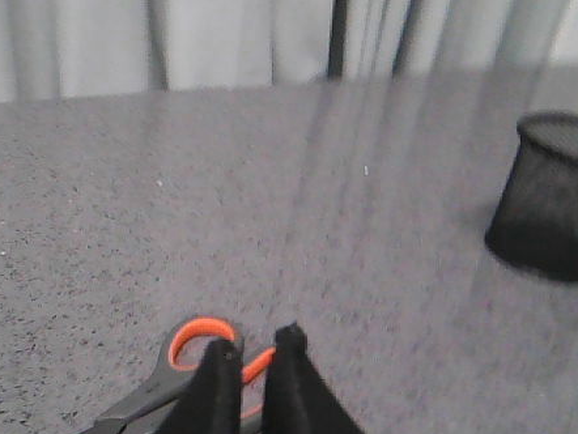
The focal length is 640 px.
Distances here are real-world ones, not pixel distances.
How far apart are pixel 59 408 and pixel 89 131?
30.7 cm

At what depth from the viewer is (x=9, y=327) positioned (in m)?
0.341

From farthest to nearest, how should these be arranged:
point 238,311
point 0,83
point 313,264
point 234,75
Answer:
point 234,75
point 0,83
point 313,264
point 238,311

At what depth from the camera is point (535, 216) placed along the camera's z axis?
0.436 meters

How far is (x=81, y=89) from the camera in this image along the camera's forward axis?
1.975 feet

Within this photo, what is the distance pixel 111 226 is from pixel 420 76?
1.643 ft

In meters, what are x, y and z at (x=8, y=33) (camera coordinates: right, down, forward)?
(-0.242, -0.158, 0.544)

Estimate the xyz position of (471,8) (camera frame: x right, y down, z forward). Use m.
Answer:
(0.245, -0.281, 0.881)

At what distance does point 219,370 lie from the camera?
0.098 metres

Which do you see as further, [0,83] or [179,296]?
[0,83]

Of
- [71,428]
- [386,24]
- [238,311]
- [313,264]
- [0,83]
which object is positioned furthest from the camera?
[386,24]

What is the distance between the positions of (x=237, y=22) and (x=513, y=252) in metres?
0.359

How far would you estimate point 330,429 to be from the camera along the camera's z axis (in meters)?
0.083

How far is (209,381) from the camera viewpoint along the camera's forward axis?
0.094m

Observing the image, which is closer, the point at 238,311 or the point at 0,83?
the point at 238,311

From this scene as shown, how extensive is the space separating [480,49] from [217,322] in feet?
2.279

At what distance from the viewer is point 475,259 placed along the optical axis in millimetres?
460

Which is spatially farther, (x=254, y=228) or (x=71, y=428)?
(x=254, y=228)

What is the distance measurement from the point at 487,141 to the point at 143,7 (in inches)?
14.17

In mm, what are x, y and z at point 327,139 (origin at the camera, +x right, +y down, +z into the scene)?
(36, -73, 608)

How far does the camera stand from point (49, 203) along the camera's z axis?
0.447 meters

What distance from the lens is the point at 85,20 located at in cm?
56.8

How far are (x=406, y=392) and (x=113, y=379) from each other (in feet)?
0.494
